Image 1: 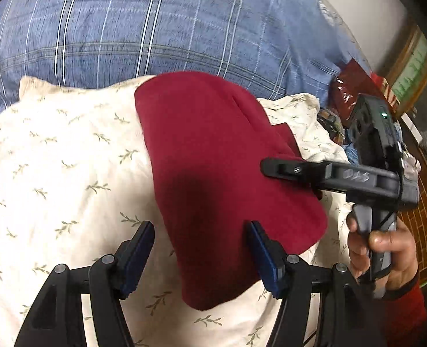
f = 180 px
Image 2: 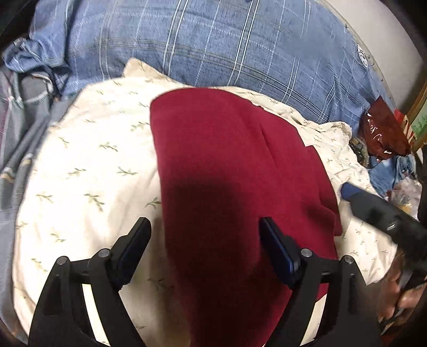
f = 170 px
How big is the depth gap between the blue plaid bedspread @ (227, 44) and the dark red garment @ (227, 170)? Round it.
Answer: 7 inches
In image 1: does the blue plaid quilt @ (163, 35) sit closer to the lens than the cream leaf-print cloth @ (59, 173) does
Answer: no
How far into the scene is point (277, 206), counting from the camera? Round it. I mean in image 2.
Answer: 5 inches
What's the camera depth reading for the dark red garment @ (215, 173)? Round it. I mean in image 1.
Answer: 6 inches
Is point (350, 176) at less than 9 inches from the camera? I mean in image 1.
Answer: yes
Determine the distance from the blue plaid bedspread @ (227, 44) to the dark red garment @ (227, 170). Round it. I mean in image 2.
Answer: 13 inches
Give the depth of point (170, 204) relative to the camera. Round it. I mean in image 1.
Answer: 5 inches
